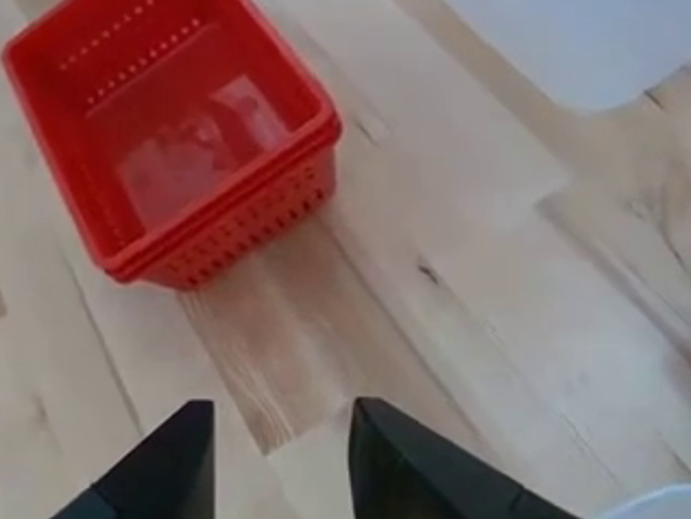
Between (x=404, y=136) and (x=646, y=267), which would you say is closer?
(x=646, y=267)

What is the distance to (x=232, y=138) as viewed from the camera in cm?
36.3

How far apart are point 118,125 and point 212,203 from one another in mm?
140

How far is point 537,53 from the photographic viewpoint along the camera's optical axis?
13.88 inches

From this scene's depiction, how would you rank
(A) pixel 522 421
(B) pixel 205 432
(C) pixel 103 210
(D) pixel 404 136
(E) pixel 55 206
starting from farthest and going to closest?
(E) pixel 55 206 → (D) pixel 404 136 → (C) pixel 103 210 → (A) pixel 522 421 → (B) pixel 205 432

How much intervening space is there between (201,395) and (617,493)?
17.1 cm

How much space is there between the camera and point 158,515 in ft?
0.213

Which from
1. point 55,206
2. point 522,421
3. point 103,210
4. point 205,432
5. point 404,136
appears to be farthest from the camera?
point 55,206

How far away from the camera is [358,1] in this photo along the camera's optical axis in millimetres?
392

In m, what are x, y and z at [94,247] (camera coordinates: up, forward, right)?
(0.005, 0.276, -0.102)

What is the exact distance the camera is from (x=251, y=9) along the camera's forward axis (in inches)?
11.73

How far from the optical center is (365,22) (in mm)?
385

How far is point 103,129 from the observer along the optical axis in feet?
1.258

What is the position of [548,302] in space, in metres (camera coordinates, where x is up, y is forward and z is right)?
(-0.018, 0.303, 0.079)

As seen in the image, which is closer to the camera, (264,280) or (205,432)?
(205,432)

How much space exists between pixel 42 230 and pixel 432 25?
0.234m

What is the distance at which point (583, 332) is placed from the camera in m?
0.295

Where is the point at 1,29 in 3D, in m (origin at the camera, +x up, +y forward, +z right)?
(0.159, 0.463, -0.236)

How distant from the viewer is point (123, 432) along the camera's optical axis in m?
0.320

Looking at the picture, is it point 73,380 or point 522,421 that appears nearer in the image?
point 522,421

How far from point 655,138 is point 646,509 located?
0.493ft

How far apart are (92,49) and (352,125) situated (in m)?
0.144
